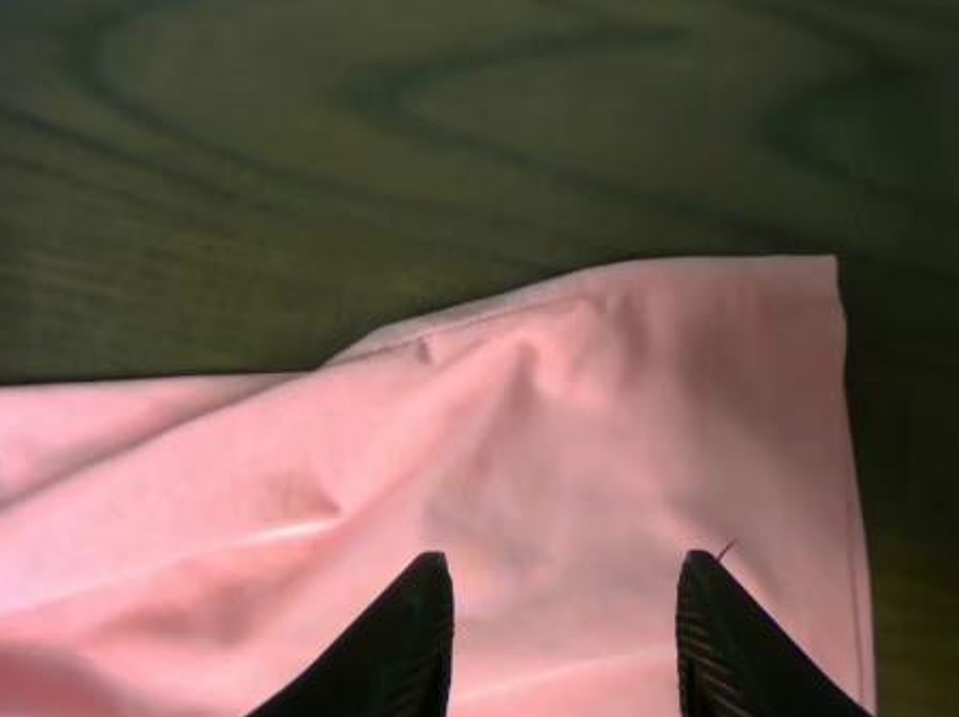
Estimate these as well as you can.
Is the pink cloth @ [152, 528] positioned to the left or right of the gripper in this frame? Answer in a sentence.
In this image, the pink cloth @ [152, 528] sits on the gripper's left.
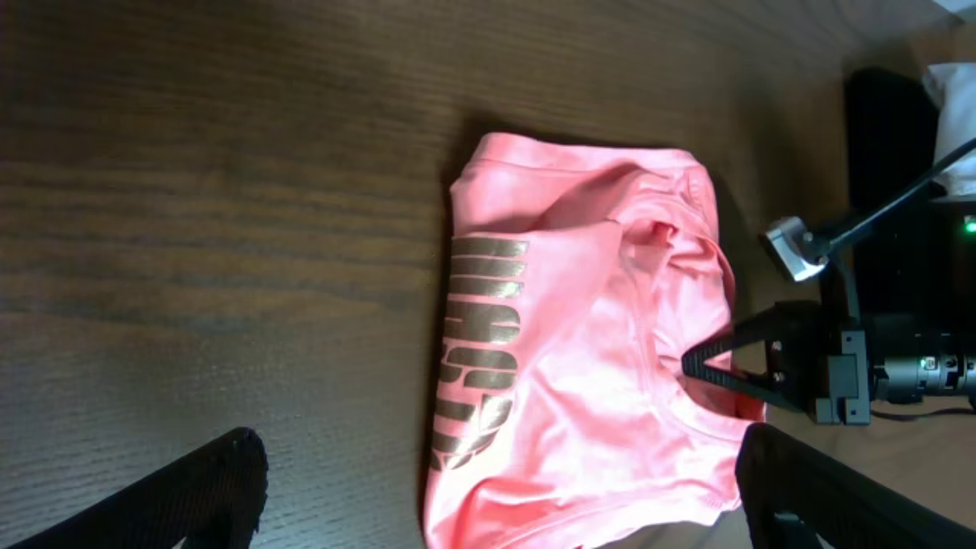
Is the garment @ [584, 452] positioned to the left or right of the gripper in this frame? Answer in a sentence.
In this image, the garment @ [584, 452] sits on the gripper's right.
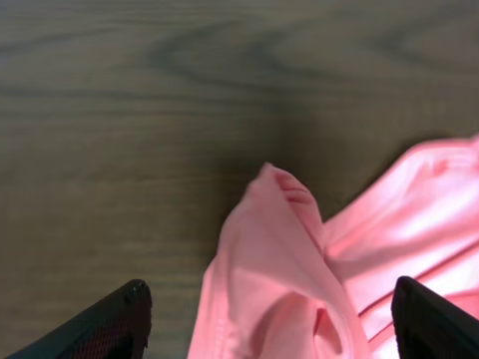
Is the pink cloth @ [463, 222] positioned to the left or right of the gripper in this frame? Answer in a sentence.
In this image, the pink cloth @ [463, 222] sits on the gripper's right.
